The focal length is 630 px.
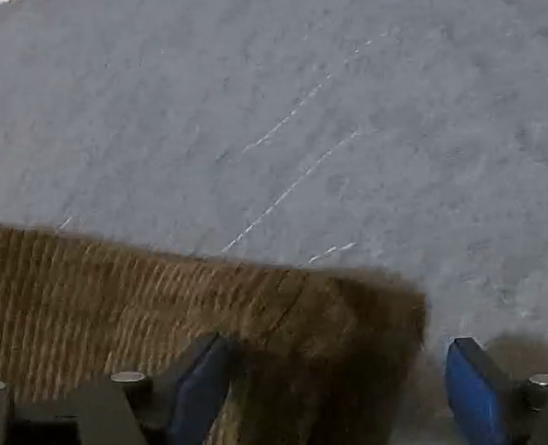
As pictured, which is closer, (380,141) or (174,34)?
(380,141)

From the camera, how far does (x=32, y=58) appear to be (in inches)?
17.29

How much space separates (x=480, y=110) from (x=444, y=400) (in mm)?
104

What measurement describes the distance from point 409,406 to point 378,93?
125mm

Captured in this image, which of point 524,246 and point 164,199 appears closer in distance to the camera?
point 524,246

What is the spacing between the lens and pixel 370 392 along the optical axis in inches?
7.49

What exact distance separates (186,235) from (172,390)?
6.41 inches

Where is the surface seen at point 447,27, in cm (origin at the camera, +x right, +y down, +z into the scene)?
(6.9, -7.9, 24.7)

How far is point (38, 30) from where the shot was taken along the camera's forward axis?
18.03 inches

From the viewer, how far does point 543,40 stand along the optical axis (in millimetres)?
219

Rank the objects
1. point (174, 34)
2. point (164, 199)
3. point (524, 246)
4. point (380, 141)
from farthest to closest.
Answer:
point (174, 34) > point (164, 199) > point (380, 141) > point (524, 246)

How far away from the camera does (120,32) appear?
1.258 feet

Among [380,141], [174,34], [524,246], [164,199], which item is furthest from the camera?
[174,34]

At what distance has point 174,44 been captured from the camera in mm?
343

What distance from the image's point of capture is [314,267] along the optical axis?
0.23 metres

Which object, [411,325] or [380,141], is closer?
[411,325]

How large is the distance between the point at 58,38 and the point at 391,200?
0.31 meters

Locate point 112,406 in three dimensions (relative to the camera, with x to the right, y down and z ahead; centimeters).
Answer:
(-2.4, 2.7, 9.2)

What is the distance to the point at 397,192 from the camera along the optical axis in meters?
0.22

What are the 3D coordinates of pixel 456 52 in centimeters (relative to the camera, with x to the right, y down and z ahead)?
(7.1, -6.6, 23.9)

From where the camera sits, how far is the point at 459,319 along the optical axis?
0.622 feet

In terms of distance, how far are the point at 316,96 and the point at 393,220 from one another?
74 millimetres

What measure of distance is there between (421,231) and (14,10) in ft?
1.48
